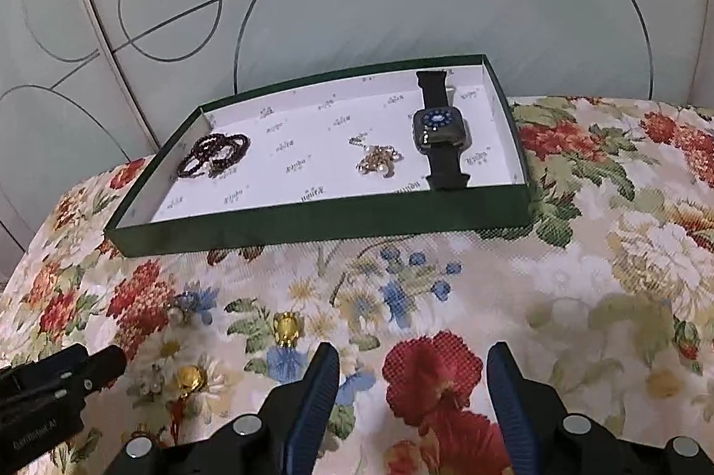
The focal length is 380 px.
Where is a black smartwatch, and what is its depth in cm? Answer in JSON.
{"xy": [440, 129], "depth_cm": 27.2}
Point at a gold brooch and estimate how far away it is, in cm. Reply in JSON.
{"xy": [286, 323], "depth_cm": 19.5}
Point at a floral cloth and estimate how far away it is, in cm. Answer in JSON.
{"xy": [676, 287], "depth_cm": 18.1}
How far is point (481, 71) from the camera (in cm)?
33.8
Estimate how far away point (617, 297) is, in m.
0.18
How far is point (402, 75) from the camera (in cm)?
34.5
